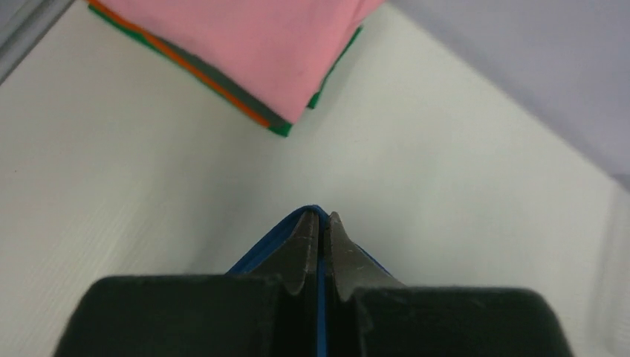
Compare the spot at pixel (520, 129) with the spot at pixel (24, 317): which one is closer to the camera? spot at pixel (24, 317)
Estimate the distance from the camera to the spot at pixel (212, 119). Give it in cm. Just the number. 37.5
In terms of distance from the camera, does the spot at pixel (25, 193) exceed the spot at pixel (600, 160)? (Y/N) N
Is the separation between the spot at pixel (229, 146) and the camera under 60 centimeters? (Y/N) Y
